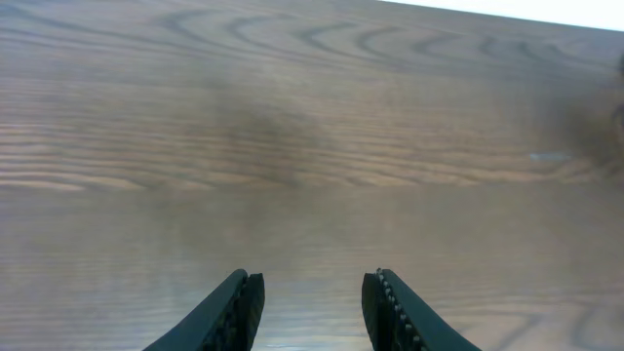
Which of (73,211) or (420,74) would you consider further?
(420,74)

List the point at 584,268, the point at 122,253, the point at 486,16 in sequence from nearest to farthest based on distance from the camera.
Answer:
the point at 122,253
the point at 584,268
the point at 486,16

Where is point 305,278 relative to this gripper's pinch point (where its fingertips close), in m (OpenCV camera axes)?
(-0.009, 0.082, 0.262)

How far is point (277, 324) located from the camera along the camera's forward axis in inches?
13.16

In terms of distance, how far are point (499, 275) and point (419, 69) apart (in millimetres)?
329

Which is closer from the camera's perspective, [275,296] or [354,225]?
[275,296]

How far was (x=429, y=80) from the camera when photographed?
1.677 feet

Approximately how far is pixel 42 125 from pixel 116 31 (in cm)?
15.8

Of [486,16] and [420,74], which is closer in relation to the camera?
[420,74]

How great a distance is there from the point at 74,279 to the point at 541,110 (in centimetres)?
70.4

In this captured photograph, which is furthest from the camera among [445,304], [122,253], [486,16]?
[486,16]

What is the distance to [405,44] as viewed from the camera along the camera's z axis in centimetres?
53.0

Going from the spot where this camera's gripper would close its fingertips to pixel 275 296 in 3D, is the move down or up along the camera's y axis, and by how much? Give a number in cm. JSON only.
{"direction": "down", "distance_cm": 9.8}

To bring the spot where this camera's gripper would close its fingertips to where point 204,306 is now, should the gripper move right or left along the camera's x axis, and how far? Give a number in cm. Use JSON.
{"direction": "left", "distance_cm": 2.4}

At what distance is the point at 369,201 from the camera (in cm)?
40.9

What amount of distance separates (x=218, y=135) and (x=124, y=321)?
0.737ft

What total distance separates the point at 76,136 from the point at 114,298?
0.191 metres

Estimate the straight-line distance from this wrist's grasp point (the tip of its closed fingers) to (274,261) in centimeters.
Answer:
27.3

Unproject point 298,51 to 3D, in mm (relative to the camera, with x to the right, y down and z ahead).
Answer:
(-24, -188, 477)

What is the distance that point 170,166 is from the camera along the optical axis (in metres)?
0.372

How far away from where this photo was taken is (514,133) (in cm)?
50.9

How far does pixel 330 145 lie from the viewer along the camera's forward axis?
427mm

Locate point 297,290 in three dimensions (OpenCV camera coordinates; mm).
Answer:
(-18, 127, 351)

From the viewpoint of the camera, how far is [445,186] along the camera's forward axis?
17.40 inches

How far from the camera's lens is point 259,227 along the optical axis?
14.47 inches

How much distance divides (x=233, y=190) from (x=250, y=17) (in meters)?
0.280

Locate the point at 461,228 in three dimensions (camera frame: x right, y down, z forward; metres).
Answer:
(0.197, 0.071, 0.423)
